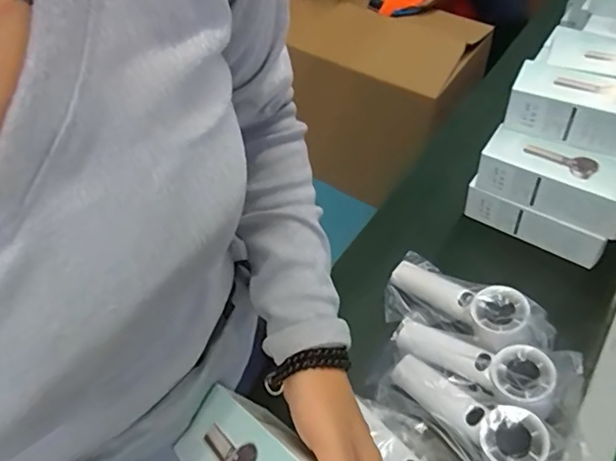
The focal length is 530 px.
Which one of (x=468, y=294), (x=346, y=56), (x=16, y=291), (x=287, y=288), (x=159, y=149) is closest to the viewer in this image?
(x=16, y=291)

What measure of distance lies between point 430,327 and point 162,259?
398 mm

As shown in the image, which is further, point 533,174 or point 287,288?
point 533,174

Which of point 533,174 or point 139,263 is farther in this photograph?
point 533,174

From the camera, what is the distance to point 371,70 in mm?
1346

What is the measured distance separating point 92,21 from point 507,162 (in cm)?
49.7

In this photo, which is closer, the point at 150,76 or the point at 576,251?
the point at 150,76

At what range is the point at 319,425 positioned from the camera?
327 mm

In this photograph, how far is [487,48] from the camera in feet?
4.56

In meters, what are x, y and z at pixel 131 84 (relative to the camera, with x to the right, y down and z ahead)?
(-0.070, -0.058, 0.210)

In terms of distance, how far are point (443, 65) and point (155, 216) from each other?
3.812ft

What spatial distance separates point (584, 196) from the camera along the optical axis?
1.810 feet

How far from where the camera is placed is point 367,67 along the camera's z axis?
1.35 metres

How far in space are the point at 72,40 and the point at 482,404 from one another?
45.8 cm

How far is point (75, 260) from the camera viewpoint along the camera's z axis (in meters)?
0.21

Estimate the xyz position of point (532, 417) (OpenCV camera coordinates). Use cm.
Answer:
(20.0, 16.5, 46.8)

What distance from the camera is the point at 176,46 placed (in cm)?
22.0

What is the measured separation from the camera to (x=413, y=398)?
20.95 inches

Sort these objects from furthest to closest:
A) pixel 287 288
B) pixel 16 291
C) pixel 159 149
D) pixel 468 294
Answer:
pixel 468 294 > pixel 287 288 > pixel 159 149 > pixel 16 291

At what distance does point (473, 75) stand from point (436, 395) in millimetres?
1147

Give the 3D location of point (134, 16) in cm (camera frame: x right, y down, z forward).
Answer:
(-6.7, -8.3, 20.4)

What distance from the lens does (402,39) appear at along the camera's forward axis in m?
1.31

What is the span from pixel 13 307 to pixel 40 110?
0.07 meters
